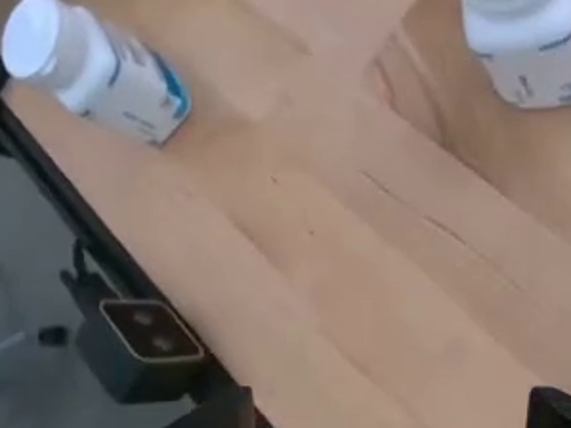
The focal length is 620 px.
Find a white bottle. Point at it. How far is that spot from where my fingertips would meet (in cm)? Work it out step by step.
Where the fingertips would meet: pixel (399, 408), depth ≈ 10.9 cm
White bottle: pixel (65, 52), depth ≈ 27.7 cm
Ahead = object depth − fingertip depth = 27.7 − 10.9 = 16.8 cm
Right of the fingertips ≈ -13.4 cm
Down from the fingertips ≈ -13.1 cm
Total distance = √(ahead² + right² + down²) = √(16.8² + (-13.4)² + (-13.1)²) = 25.2 cm
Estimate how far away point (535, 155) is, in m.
0.250
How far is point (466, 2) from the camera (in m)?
0.190
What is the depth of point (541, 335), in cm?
24.3
